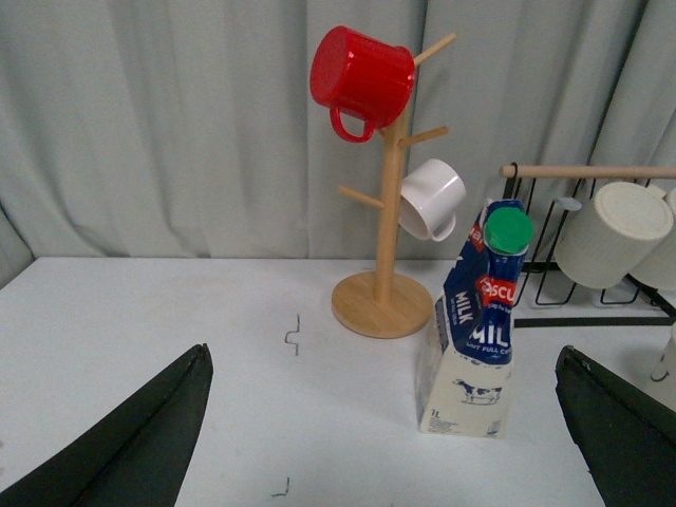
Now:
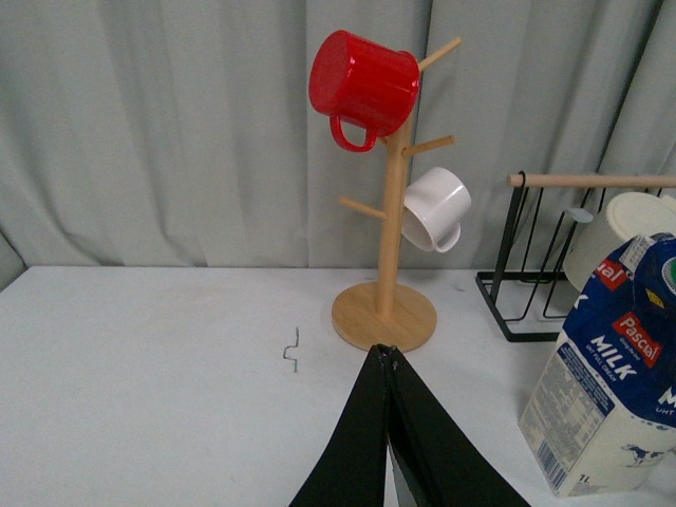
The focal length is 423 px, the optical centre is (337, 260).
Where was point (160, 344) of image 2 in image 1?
[166, 330]
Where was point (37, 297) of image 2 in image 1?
[46, 286]
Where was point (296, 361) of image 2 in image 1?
[297, 345]
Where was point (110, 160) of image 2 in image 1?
[117, 152]
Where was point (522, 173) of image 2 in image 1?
[514, 164]
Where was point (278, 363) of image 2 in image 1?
[279, 347]
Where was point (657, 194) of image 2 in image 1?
[645, 185]
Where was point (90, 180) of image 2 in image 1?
[97, 172]
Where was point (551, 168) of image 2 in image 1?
[544, 160]
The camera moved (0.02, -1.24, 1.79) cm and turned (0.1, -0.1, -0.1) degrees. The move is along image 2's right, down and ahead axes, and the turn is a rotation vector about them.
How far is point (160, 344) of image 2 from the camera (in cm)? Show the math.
In image 1: (166, 330)
Lens distortion: small
Without the rotation = (166, 330) rotated by (-0.1, 0.1, 0.1) degrees = (167, 330)
Disparity in y = 330 − 344 = -14 px
Pixels from centre = 330 − 260 = 70 px
Depth = (focal length × move down − pixels from centre × move ahead) ÷ disparity = (423 × (-1.24) − 70 × 1.79) ÷ (-14) = (-524.52 − 125.3) ÷ (-14) = -649.82 ÷ (-14) = 46.4 cm
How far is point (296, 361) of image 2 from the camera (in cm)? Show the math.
In image 1: (297, 345)
Lens distortion: small
Without the rotation = (297, 345) rotated by (-0.1, 0.1, 0.1) degrees = (298, 346)
Disparity in y = 346 − 361 = -15 px
Pixels from centre = 346 − 260 = 86 px
Depth = (focal length × move down − pixels from centre × move ahead) ÷ disparity = (423 × (-1.24) − 86 × 1.79) ÷ (-15) = (-524.52 − 153.94) ÷ (-15) = -678.46 ÷ (-15) = 45.2 cm
